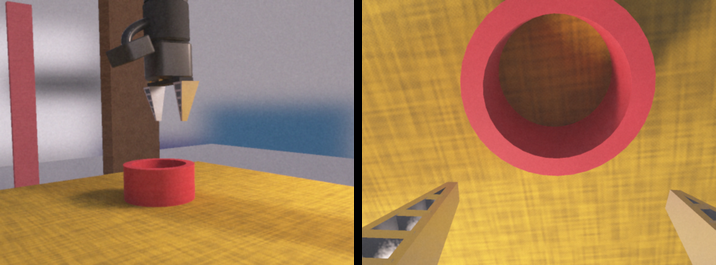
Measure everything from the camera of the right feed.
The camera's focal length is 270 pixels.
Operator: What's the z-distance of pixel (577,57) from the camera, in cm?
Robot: Approx. 17.9cm.
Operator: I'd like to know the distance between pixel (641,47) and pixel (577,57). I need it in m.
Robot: Approx. 0.056m.
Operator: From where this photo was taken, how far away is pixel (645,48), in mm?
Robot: Approx. 130mm.
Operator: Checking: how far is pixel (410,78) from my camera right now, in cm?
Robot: Approx. 18.9cm.
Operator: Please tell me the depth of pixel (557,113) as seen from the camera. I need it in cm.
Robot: Approx. 19.5cm.
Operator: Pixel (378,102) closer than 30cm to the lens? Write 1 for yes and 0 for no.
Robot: 1
